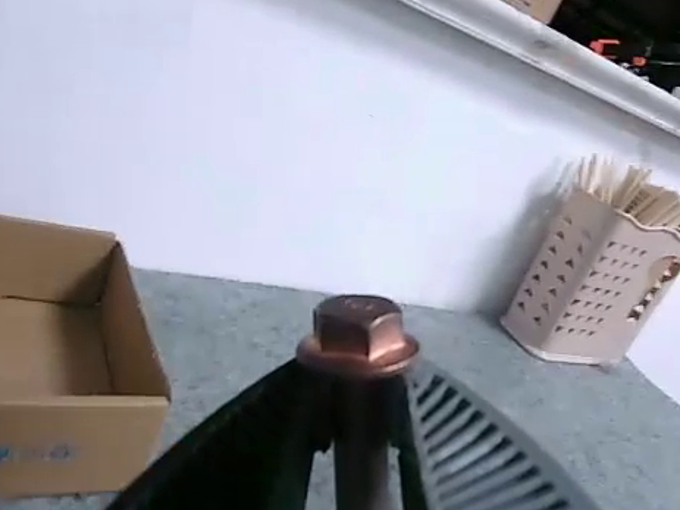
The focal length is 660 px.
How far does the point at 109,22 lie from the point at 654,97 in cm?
50.0

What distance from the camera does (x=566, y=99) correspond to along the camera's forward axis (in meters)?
0.599

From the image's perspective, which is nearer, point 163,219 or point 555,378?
point 163,219

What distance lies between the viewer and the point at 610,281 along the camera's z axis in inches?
25.68

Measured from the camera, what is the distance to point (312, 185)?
520 mm

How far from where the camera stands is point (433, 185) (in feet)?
1.892

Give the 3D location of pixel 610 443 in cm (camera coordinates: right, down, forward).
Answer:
(22.4, 15.6, 53.9)

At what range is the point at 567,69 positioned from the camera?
566 mm

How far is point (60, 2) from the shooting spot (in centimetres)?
38.6

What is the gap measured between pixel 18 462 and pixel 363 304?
0.681 ft

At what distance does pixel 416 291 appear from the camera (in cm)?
63.0

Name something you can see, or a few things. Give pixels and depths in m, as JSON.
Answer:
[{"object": "plain white wall", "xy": [206, 99], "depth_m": 0.450}]

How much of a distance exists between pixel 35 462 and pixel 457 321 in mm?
448

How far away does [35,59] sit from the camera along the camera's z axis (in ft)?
1.294

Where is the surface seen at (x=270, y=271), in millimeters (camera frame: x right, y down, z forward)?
(-56, 13, 541)

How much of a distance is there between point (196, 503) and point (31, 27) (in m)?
0.371

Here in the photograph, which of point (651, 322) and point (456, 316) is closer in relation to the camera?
point (456, 316)

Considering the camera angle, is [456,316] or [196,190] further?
[456,316]
